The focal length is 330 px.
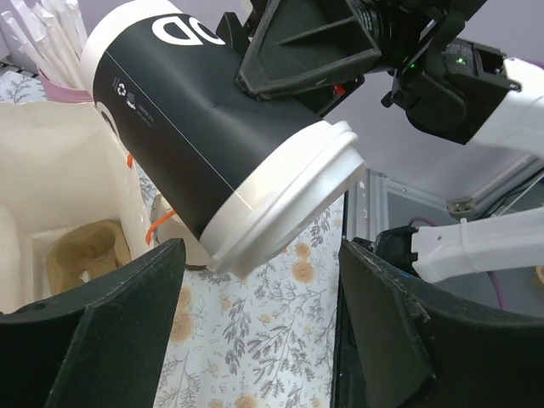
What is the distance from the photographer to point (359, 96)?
60.9cm

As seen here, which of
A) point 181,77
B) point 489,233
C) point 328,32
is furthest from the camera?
point 489,233

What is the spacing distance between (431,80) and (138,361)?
0.865 ft

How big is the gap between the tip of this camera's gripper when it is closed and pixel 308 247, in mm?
454

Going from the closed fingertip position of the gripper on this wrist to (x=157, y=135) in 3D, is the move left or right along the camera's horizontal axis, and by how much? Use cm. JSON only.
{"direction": "left", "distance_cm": 4.2}

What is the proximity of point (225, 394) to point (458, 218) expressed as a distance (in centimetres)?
61.0

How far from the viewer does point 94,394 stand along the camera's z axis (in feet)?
0.245

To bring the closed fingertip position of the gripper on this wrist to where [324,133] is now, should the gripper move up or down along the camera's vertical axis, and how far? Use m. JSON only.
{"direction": "up", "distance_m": 0.045}

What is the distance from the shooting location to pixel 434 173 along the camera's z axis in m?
0.721

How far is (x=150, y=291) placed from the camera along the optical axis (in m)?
0.107

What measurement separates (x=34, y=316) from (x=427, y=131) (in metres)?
0.310

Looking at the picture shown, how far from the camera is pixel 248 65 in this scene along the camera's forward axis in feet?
0.471

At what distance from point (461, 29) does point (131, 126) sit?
0.235m

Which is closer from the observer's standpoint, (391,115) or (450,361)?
(450,361)

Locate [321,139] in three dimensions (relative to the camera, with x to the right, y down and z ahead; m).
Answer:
(0.020, -0.024, 0.121)

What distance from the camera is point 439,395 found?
70 millimetres

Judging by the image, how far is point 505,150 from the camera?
2.082ft

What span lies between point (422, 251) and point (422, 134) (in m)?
0.307

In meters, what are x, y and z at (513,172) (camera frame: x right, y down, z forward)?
(0.485, -0.067, 0.643)

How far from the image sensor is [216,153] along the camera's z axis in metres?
0.124

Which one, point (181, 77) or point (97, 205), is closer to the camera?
point (181, 77)

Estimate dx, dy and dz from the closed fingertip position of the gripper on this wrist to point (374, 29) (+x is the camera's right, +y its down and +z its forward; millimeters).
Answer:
(77, -140, 78)

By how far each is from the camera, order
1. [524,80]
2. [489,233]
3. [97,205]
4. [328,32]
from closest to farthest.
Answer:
[328,32], [524,80], [489,233], [97,205]

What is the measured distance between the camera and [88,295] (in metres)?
0.082

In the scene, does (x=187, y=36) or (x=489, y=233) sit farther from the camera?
(x=489, y=233)

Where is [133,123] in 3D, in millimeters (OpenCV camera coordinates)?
(-55, -35, 139)

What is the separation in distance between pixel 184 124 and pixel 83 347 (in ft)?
0.279
